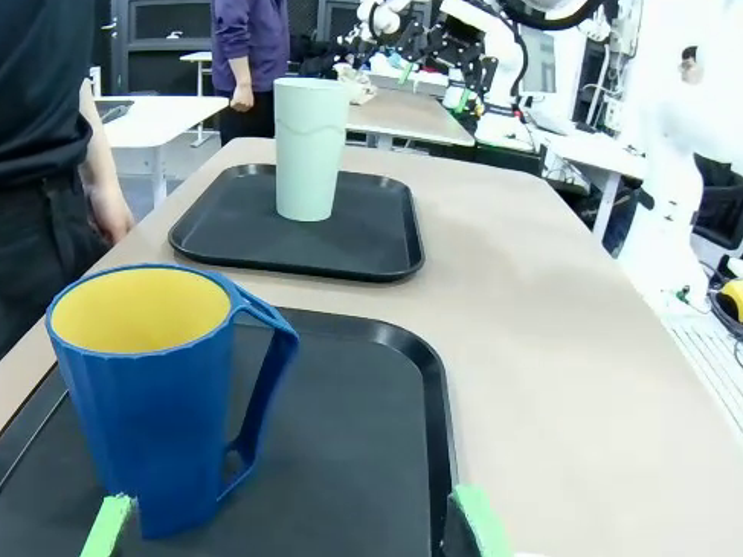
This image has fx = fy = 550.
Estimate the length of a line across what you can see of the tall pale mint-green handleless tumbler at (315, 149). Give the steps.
Physical size ≈ 7.3 cm
Endpoints: (278, 149), (342, 149)
Size in the image = 342 − 278 = 64 px
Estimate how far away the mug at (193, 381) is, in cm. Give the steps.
Physical size ≈ 10.4 cm
Endpoints: (81, 423), (297, 343)
Size in the image = √((297 − 81)² + (423 − 343)²) = 230 px
Depth = focal length × physical size ÷ size in the image = 550 × 10.4 ÷ 230 = 24.9 cm
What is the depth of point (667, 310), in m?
0.795
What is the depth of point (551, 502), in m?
0.300
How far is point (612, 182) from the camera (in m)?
1.767
